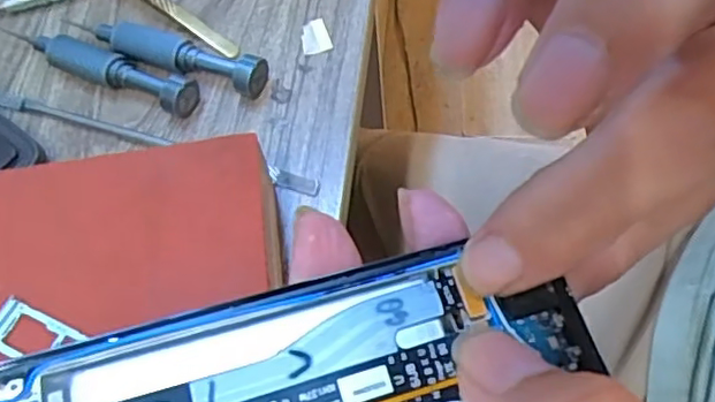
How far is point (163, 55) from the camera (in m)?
0.30
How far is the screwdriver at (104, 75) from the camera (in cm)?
31.0
